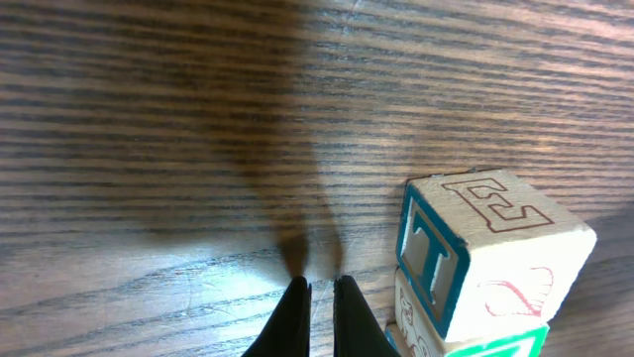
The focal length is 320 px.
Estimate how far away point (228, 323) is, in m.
0.103
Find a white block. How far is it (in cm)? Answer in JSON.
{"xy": [493, 247], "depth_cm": 6.5}
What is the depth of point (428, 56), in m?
0.072
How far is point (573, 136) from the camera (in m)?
0.092
